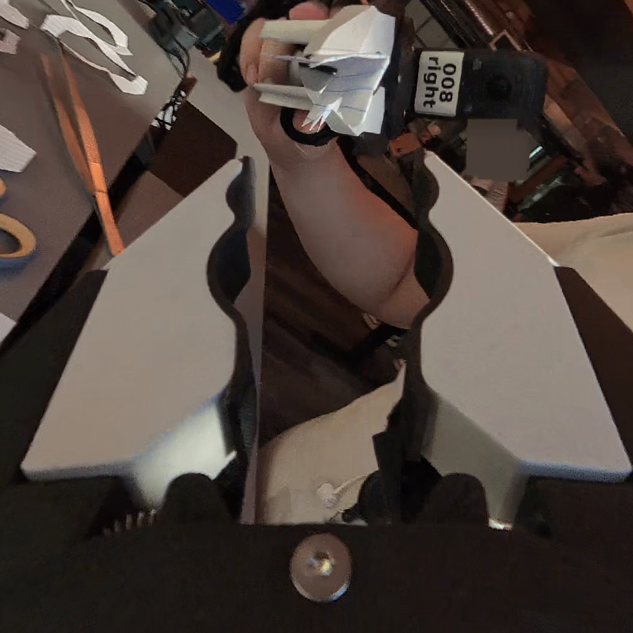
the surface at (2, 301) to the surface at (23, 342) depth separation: 222 mm
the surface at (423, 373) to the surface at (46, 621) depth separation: 21 mm
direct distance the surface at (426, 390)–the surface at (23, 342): 61 mm
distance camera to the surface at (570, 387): 74 mm
